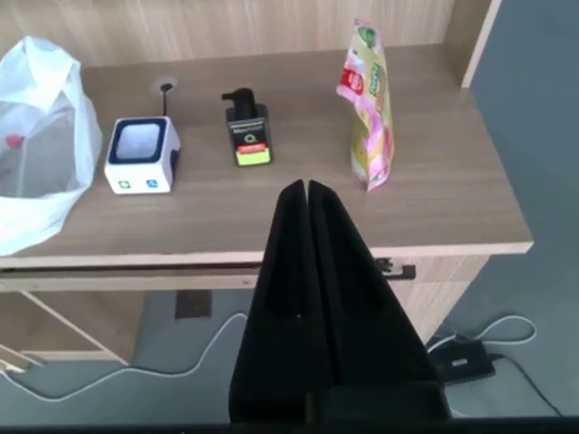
Estimate depth: the point at (212,215). Report lengths in cm. Number only.

58.7

Estimate depth: the point at (171,348). Report lengths in cm. Number only.

108.9

Estimate depth: the point at (146,392). Report lengths in cm. Number only.

103.5

Estimate depth: the point at (520,373). Report lengths in cm. Number only.

116.7

Estimate depth: the point at (102,49). Report lengths in cm. Number only.

73.2

Estimate depth: the point at (412,139). Report lengths in cm. Number only.

68.1

Depth to the point at (52,71), please. Report lengths in cm. Number only.

61.2

